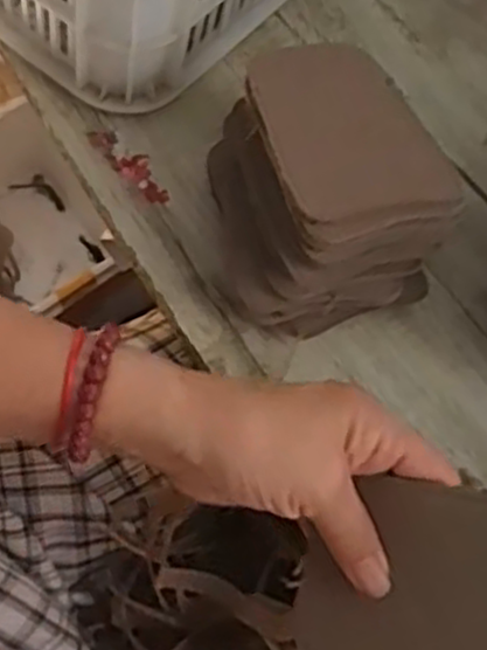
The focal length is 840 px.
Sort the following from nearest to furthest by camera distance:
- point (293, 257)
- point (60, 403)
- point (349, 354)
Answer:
point (60, 403) < point (293, 257) < point (349, 354)

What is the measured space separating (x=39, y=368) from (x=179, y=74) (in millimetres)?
276

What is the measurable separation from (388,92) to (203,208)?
134 millimetres

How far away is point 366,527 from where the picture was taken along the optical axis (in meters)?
0.38

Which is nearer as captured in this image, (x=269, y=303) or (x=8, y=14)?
(x=269, y=303)

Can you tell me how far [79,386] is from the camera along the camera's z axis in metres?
0.35

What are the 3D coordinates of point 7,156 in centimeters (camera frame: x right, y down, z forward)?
(-30.1, -21.2, 102.9)

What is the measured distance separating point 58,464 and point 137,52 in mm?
241

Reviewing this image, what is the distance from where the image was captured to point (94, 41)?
0.48m

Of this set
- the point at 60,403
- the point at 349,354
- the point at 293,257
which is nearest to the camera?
the point at 60,403

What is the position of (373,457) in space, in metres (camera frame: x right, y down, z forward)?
(0.051, 0.051, 0.375)

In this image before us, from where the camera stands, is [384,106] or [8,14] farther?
[8,14]

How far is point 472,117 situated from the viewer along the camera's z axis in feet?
1.93

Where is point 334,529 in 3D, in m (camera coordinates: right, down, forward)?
(0.035, 0.079, 0.376)

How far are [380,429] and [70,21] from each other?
29.7cm

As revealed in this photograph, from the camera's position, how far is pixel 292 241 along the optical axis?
0.43 meters

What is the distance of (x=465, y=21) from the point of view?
0.63 metres

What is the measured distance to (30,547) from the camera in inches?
18.30

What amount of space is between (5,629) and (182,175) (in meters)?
0.27

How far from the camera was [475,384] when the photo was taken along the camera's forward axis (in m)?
0.51

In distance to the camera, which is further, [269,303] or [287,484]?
[269,303]

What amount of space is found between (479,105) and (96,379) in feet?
1.24

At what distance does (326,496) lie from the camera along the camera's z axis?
360 millimetres
